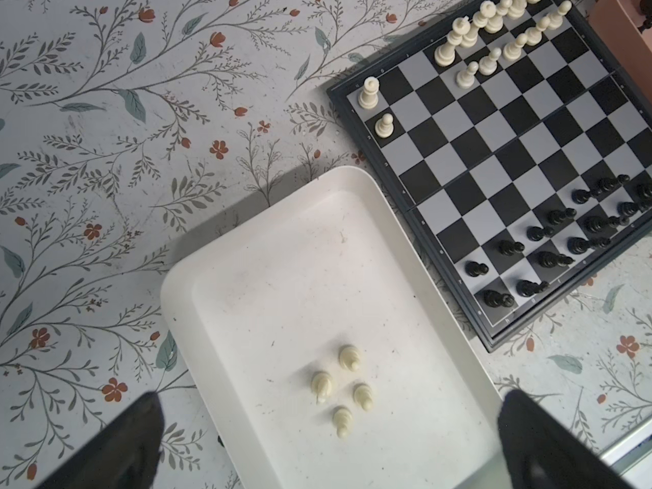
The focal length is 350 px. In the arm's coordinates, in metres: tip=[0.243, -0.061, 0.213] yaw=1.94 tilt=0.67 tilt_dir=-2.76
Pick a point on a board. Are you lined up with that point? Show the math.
Board: pixel (525, 130)
Where the gripper would land if lowered straight down: (329, 331)
Offset right in the image ≈ 0.175 m
Offset up in the image ≈ 0.162 m
Image right, in the arm's axes = (cos(yaw), sin(yaw)) = (cos(1.94), sin(1.94)) = (-0.361, 0.933)
Image up, in the arm's axes = (-sin(yaw), cos(yaw)) = (-0.933, -0.361)
Move = offset right × image right + offset up × image up = 0.175 × (-0.361, 0.933) + 0.162 × (-0.933, -0.361) = (-0.214, 0.105) m
New position = tip + move = (0.243, -0.061) + (-0.214, 0.105) = (0.029, 0.044) m
Distance to move = √((-0.214)² + 0.105²) = 0.238 m
Lined up (within 0.02 m)? 0.238 ≥ 0.02, so no
